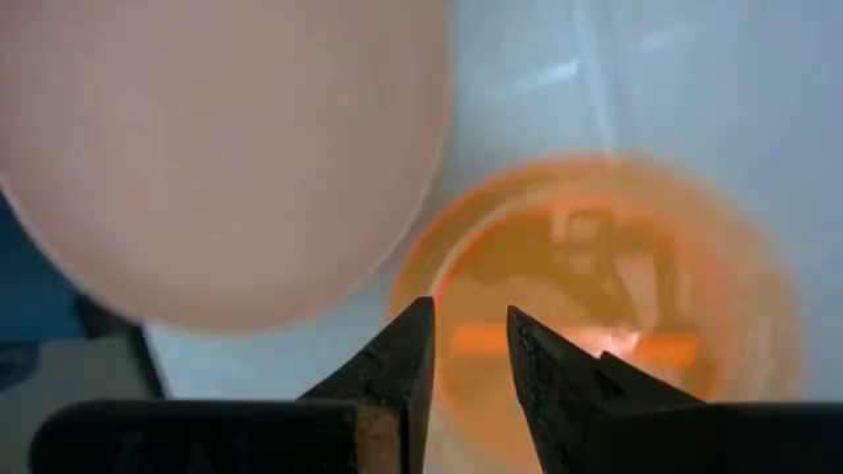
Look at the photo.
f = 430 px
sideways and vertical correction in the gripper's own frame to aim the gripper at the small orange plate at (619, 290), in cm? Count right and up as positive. (+7.0, -2.4)
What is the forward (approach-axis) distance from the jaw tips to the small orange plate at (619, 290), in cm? 6.1
